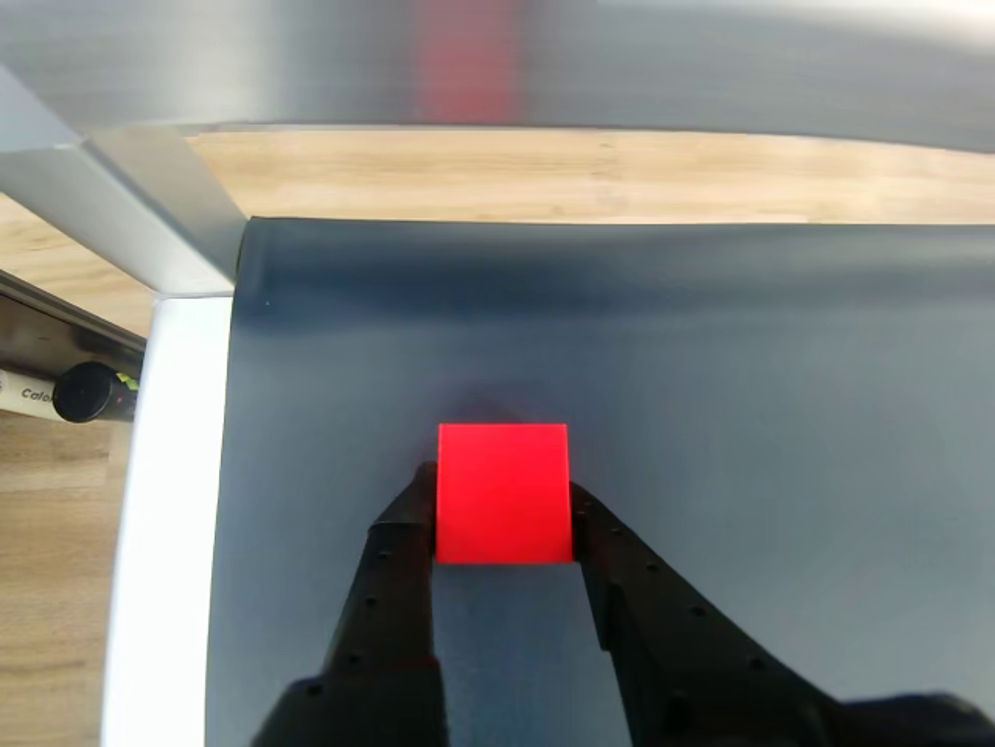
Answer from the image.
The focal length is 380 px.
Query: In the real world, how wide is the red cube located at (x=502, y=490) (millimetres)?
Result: It measures about 36 millimetres.
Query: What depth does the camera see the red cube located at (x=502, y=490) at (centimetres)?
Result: It's 10 centimetres away.
